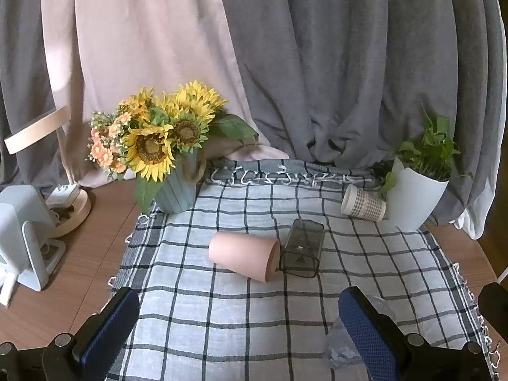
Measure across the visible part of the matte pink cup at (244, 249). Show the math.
True span ≈ 6.3 cm
Edges: (240, 274), (247, 234)
Apparent span = √((247 - 240)² + (274 - 234)²) = 41 px
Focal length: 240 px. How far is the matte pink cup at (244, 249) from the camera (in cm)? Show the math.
Depth = focal length · true span / apparent span = 240 · 6.3 / 41 = 36.9 cm
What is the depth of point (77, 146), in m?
0.59
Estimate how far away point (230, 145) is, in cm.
60.8
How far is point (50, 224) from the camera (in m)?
0.39
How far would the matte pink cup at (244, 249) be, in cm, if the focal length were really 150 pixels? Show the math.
Depth = focal length · true span / apparent span = 150 · 6.3 / 41 = 23.0 cm
